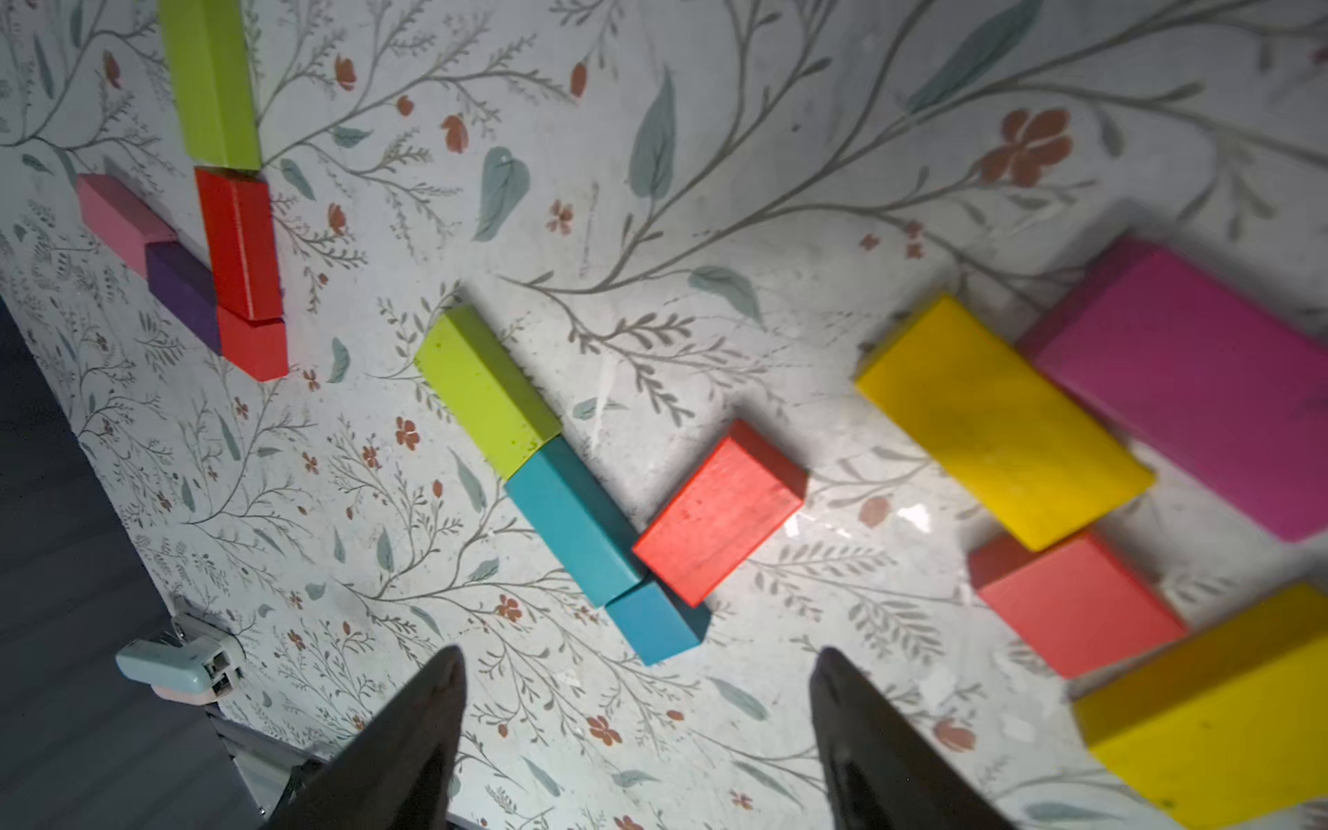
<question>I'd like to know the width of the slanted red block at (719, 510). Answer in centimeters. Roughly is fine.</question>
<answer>3 centimeters</answer>
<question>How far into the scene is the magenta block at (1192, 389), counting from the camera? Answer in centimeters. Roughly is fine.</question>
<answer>Its depth is about 9 centimeters.</answer>
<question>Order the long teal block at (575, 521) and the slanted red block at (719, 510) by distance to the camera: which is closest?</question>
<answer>That's the slanted red block.</answer>
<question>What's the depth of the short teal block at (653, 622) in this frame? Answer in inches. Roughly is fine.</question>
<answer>Around 7 inches.</answer>
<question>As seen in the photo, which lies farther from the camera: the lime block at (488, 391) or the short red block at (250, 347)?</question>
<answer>The short red block is further away.</answer>
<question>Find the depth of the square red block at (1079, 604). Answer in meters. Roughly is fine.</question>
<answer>Estimated at 0.11 meters.</answer>
